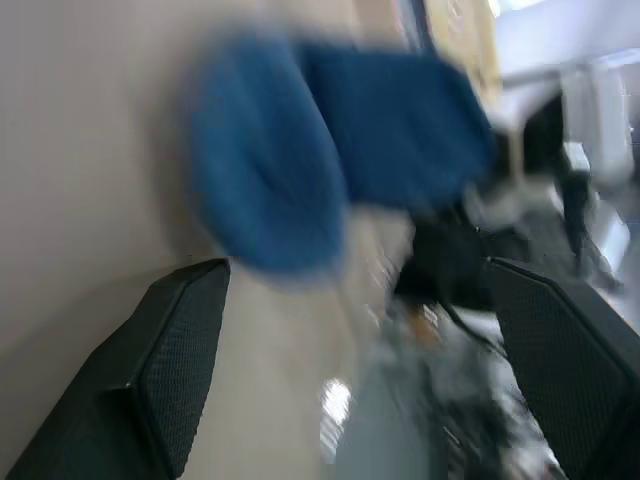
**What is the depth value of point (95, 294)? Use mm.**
78 millimetres

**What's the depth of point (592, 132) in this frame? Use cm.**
16.1 centimetres

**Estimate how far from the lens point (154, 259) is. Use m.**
0.091 metres

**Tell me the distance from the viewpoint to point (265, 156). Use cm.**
10.7 centimetres

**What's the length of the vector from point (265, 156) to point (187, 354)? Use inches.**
2.2 inches

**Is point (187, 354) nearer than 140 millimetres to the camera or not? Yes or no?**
Yes

